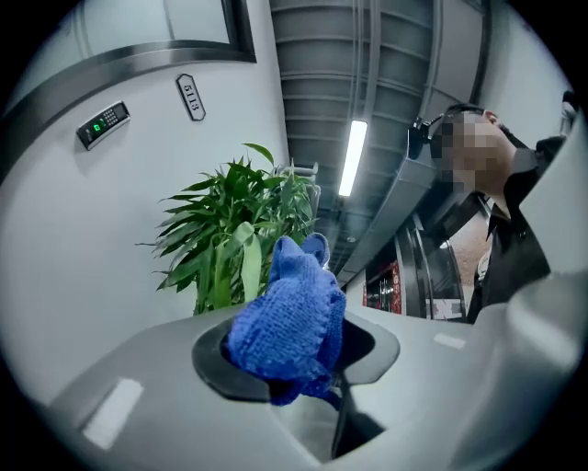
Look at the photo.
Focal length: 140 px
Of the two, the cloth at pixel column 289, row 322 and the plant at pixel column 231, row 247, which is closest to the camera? The cloth.
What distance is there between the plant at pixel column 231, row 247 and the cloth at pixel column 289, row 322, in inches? 9.2 in.
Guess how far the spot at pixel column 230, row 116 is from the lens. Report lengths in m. 0.723 m.
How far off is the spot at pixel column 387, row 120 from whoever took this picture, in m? 1.307 m.
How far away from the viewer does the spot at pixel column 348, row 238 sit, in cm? 322.0 cm.
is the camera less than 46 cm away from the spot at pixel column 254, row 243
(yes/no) Yes.
